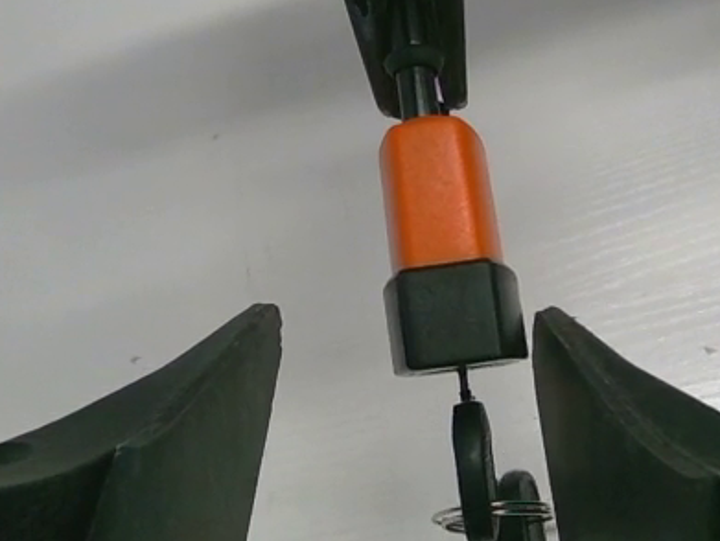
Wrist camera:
the spot at pixel (58, 109) depth (from camera):
38.6 cm.
farther one between the spot at pixel (398, 230) and the spot at pixel (341, 402):
The spot at pixel (341, 402).
nearer to lens (the spot at pixel (380, 122) / the spot at pixel (505, 424)):
The spot at pixel (505, 424).
more remote of the spot at pixel (582, 219) and the spot at pixel (242, 437):
The spot at pixel (582, 219).
the spot at pixel (505, 424)–the spot at pixel (58, 109) distance:
28.4 cm.
